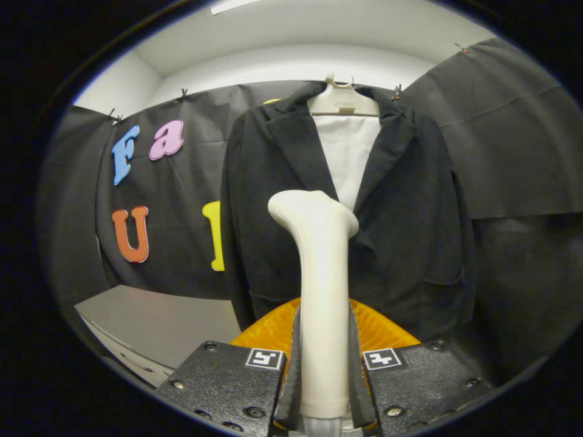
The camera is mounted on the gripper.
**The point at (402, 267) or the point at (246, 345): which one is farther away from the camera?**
point at (402, 267)

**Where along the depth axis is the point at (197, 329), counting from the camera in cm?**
32.0

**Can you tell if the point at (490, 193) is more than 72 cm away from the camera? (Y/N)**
N.

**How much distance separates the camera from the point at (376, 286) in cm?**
25.0

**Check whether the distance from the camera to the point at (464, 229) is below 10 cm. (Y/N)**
N.

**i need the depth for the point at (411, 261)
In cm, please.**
24.2

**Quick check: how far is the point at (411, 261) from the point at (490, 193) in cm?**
44.3

